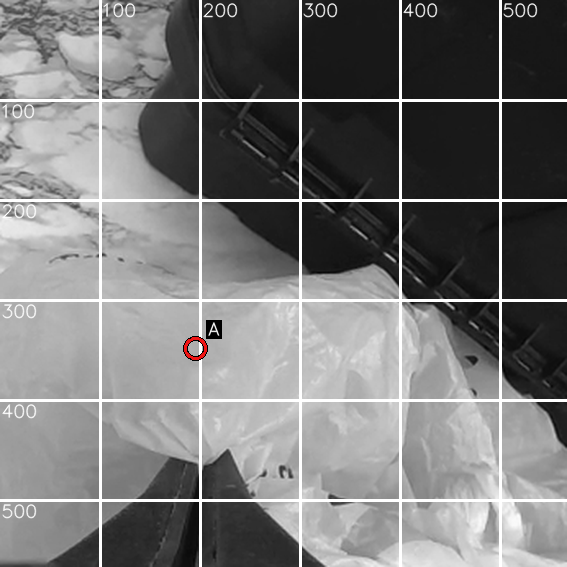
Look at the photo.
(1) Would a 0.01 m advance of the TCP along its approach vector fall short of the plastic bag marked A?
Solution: Yep
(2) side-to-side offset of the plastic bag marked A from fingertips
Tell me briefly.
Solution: Estimate: 0.002 m left.
